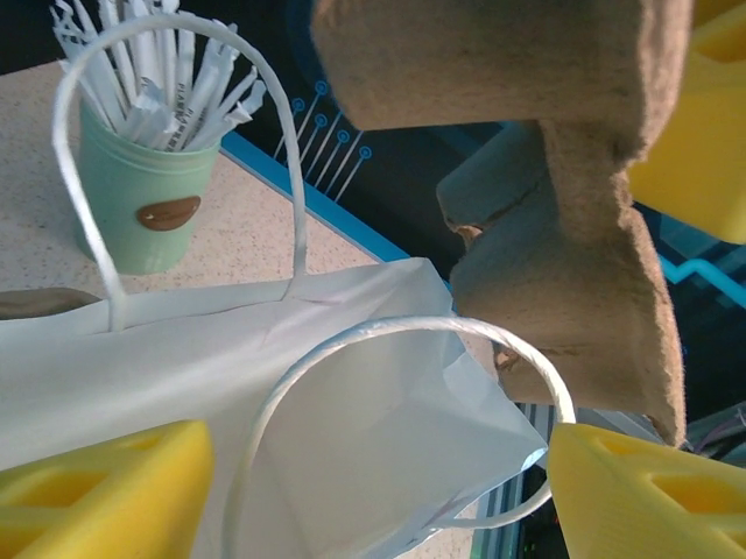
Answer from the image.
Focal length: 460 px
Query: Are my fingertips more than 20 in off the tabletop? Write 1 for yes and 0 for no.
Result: 0.
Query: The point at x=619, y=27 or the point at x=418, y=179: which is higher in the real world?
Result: The point at x=619, y=27.
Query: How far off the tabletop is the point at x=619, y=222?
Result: 14.7 in.
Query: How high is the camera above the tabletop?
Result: 15.7 in.
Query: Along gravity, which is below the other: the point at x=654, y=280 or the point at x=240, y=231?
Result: The point at x=240, y=231.
